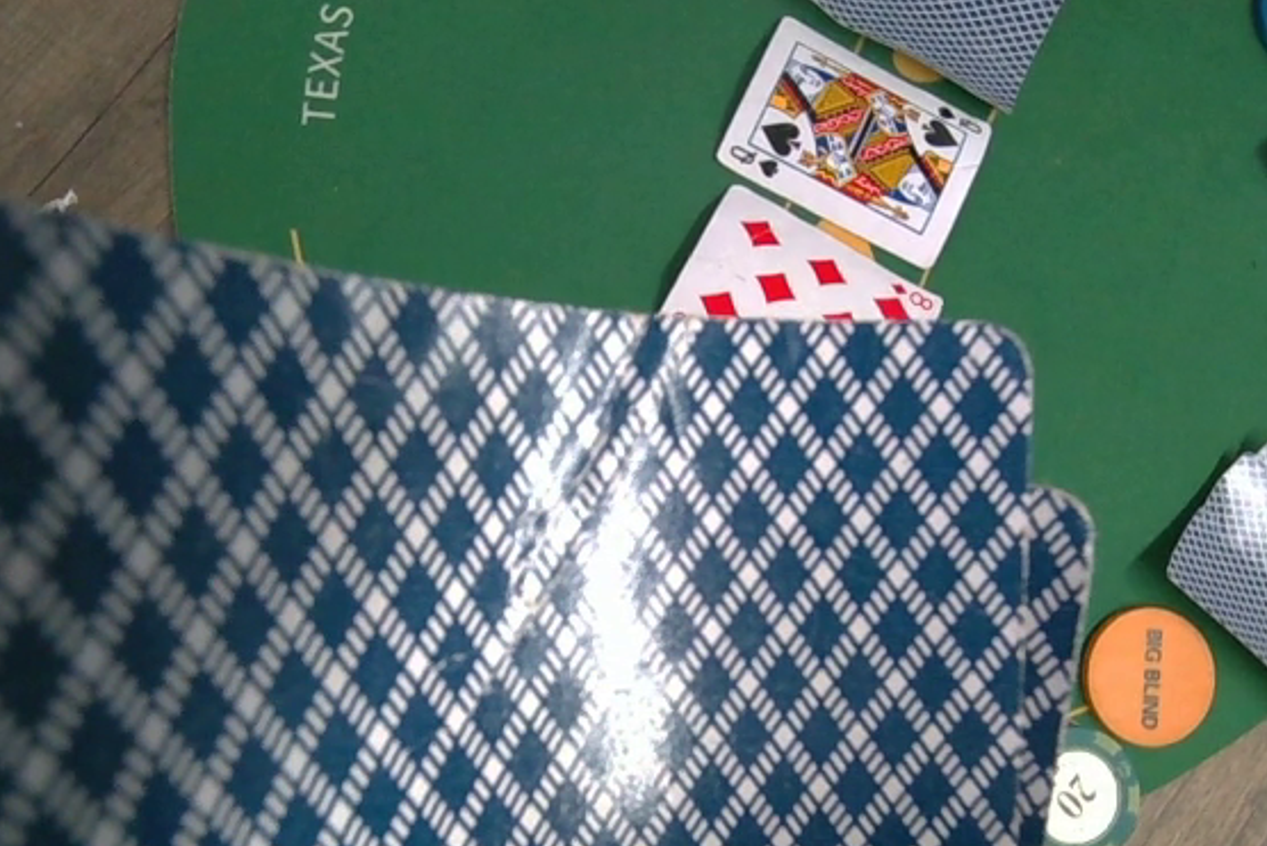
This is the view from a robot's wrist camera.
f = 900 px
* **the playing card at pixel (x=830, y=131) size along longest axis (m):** 0.084
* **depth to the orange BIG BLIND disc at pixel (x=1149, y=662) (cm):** 31.0
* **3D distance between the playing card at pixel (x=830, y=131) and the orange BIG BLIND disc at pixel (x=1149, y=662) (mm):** 216
